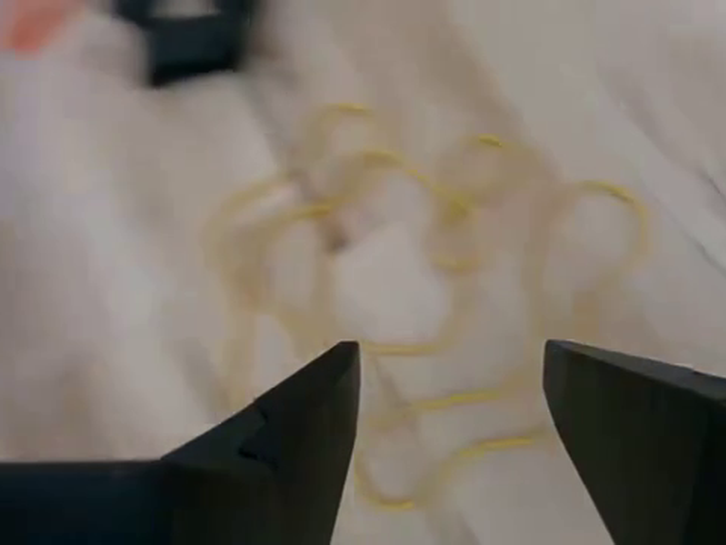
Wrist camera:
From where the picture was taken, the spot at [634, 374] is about 7.7 cm away.
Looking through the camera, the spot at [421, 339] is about 17.7 cm away.
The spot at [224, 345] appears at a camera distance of 19.7 cm.
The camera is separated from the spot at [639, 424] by 6.7 cm.
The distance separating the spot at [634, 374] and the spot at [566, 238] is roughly 9.9 cm.
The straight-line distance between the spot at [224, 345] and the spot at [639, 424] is 16.1 cm.
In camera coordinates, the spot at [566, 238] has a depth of 16.8 cm.
